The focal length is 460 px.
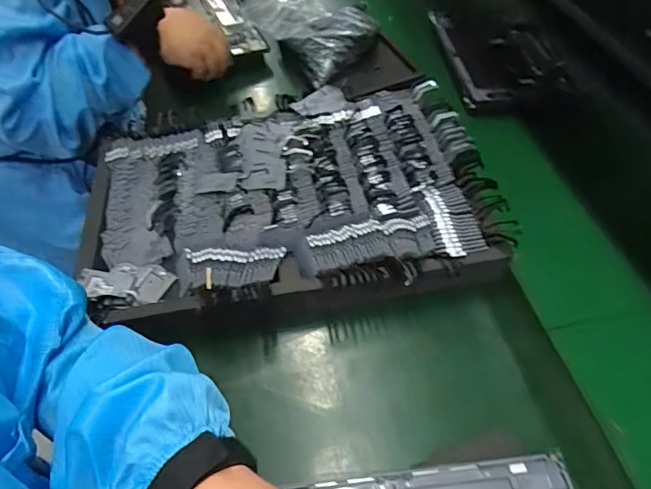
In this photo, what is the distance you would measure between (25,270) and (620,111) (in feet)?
2.35

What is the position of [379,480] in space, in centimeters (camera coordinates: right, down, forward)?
(4.1, 17.9, 34.3)

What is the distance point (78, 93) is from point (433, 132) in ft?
1.44

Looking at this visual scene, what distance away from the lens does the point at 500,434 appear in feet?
1.21

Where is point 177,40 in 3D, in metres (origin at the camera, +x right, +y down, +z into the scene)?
(-0.191, -0.262, 0.590)

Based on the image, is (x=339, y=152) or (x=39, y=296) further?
(x=339, y=152)

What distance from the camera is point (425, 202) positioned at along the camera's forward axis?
480 mm

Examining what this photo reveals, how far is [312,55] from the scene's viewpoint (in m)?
0.69

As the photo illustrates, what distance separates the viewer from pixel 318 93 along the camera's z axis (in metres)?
0.60

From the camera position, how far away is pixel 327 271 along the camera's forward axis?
441mm

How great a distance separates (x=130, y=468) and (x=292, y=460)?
0.501ft

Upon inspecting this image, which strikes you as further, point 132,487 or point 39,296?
point 39,296

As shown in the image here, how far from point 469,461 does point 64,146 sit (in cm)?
58.5

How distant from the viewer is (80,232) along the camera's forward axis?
2.443ft

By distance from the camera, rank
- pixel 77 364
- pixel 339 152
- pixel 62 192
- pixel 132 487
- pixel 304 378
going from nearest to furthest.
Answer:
pixel 132 487 < pixel 77 364 < pixel 304 378 < pixel 339 152 < pixel 62 192

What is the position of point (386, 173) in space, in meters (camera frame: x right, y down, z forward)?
(0.068, -0.078, 0.512)

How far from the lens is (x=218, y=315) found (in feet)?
1.39

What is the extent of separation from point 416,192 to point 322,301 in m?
0.16

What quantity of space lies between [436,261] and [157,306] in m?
0.27

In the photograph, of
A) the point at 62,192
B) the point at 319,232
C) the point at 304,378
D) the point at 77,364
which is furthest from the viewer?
the point at 62,192

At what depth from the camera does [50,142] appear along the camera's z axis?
574mm

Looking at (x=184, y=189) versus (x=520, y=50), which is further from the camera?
(x=520, y=50)

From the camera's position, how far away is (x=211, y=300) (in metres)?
0.42
